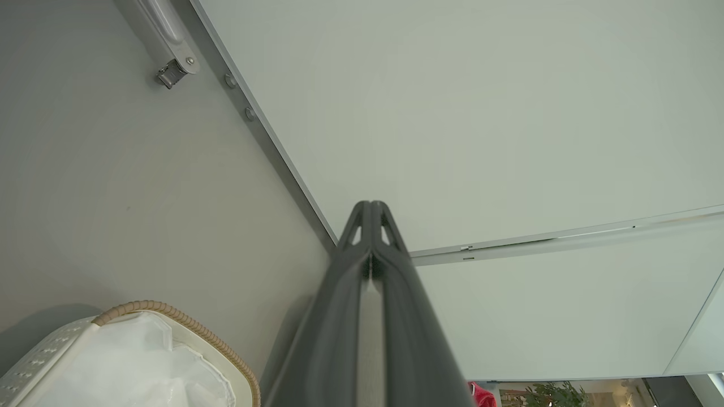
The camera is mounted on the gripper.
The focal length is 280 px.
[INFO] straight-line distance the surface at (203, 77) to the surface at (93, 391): 60.6 cm
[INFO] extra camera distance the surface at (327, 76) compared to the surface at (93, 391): 30.2 cm
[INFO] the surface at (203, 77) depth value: 63.2 cm
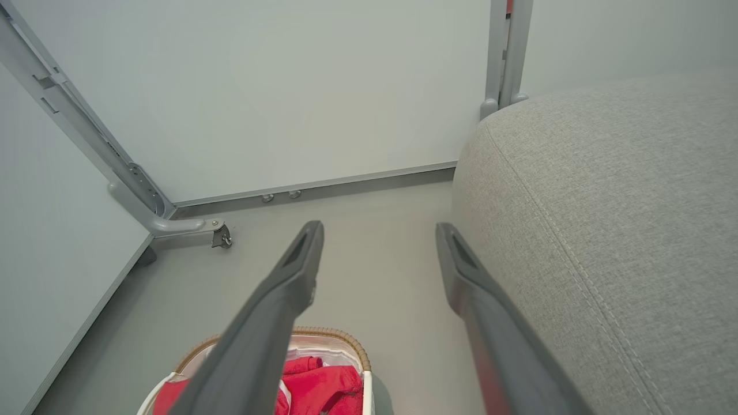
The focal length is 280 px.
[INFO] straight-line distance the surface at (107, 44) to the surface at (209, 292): 59.3 cm
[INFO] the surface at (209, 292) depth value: 69.0 cm
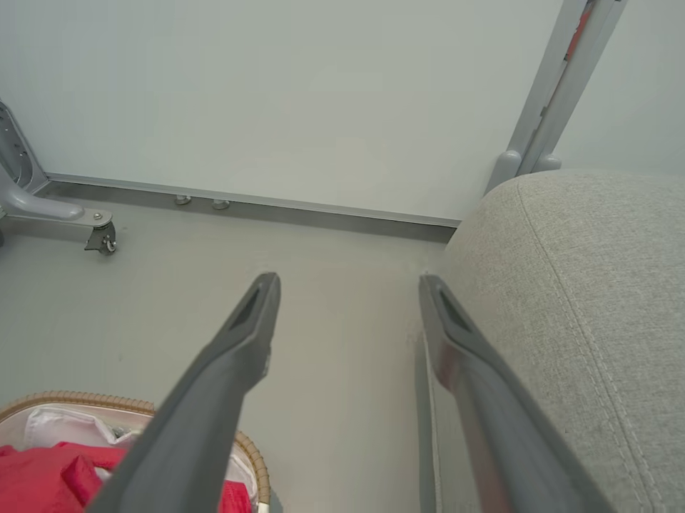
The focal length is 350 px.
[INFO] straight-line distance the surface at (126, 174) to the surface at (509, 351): 77.4 cm
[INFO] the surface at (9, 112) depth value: 63.8 cm
